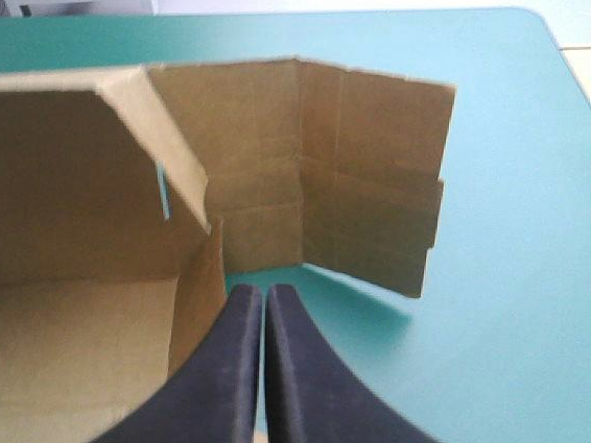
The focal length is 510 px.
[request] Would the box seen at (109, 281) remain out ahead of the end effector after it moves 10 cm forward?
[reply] yes
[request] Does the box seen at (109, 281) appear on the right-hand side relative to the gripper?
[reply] no
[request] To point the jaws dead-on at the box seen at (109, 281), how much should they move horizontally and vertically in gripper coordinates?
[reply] left 12.1 cm, then down 14.8 cm
